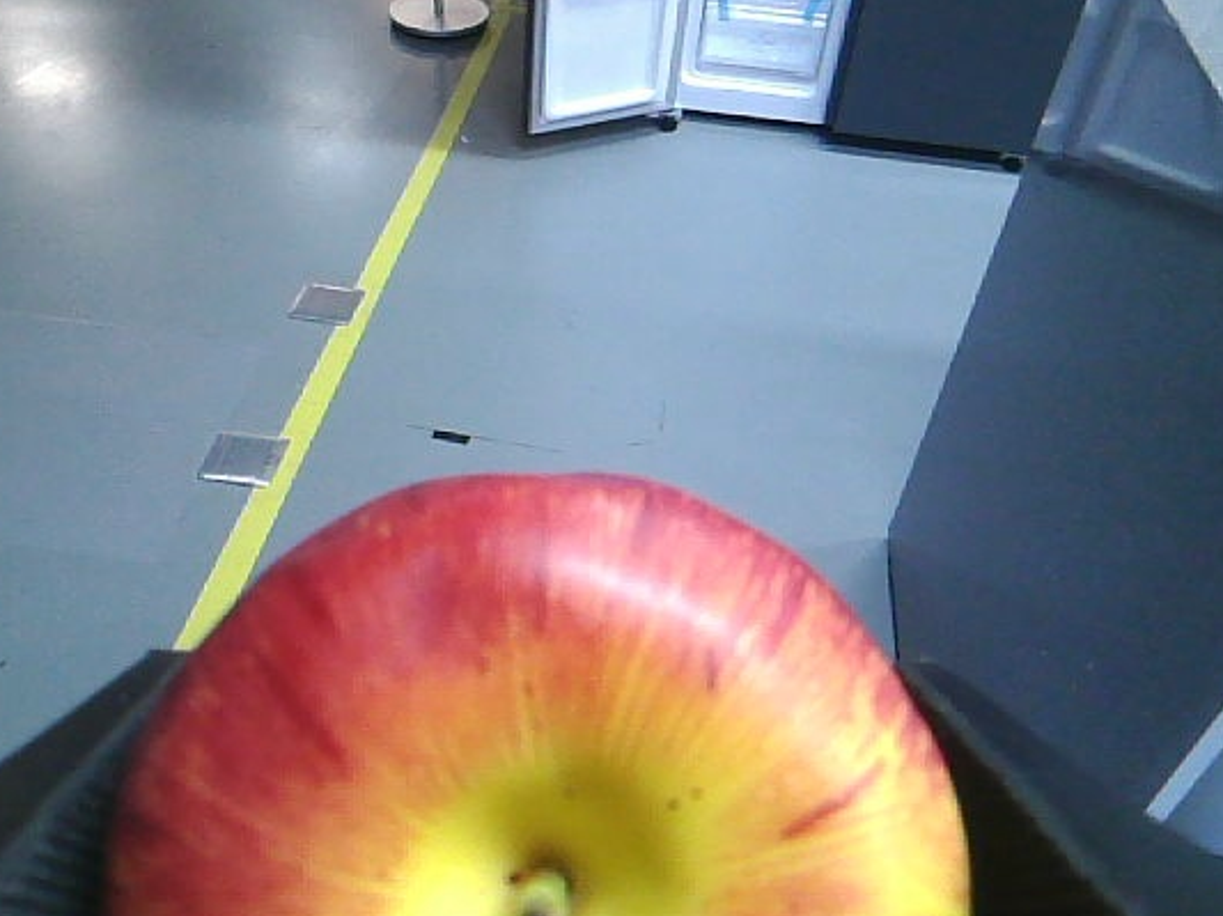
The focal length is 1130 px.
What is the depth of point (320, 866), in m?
0.08
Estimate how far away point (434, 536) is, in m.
0.09
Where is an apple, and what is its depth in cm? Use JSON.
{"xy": [540, 756], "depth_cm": 8.7}
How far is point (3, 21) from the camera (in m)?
3.01
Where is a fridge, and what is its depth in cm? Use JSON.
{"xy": [661, 30], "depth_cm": 254.6}
